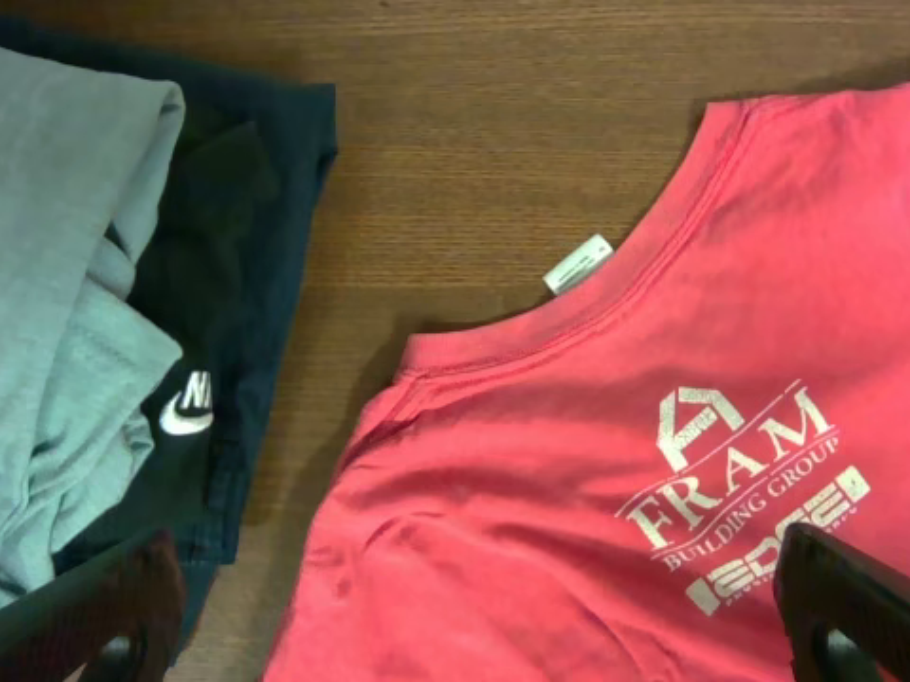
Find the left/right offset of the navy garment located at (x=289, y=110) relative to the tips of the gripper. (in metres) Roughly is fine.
Left: 0.08m

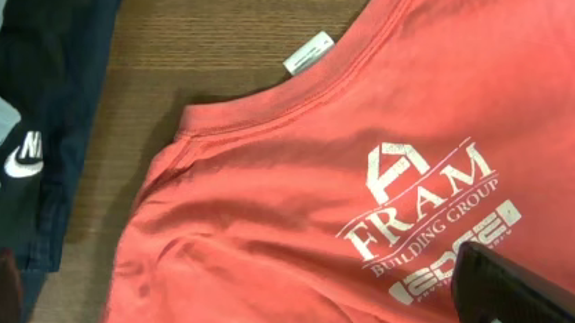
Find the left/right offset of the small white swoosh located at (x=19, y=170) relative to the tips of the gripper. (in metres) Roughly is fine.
Left: 0.11m

